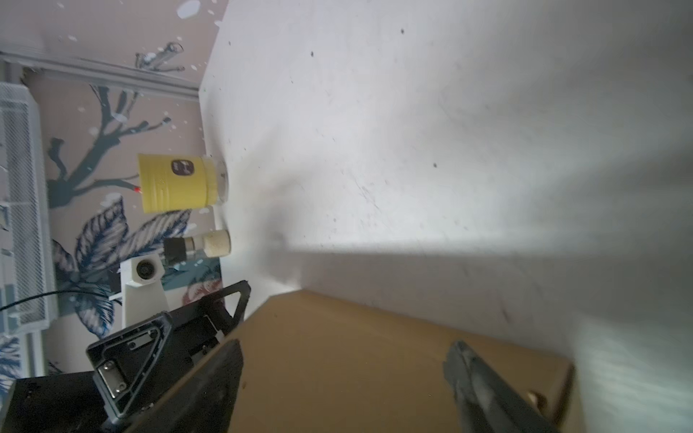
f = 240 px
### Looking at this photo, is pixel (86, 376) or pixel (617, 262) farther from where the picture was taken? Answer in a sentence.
Of pixel (86, 376) and pixel (617, 262), the more distant from the viewpoint is pixel (86, 376).

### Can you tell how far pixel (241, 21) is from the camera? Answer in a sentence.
Seen from the camera, pixel (241, 21) lies at a depth of 41.3 centimeters.

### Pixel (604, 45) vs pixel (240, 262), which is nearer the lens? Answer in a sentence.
Pixel (604, 45) and pixel (240, 262) differ in depth, and the closer of them is pixel (604, 45).

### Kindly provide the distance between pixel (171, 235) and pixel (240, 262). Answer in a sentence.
Measured point to point, pixel (171, 235) and pixel (240, 262) are 30.6 centimeters apart.

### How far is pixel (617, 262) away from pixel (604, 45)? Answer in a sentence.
The distance from pixel (617, 262) to pixel (604, 45) is 8.9 centimeters.

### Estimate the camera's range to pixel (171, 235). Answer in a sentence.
In this image, the depth of pixel (171, 235) is roughly 69.2 centimeters.

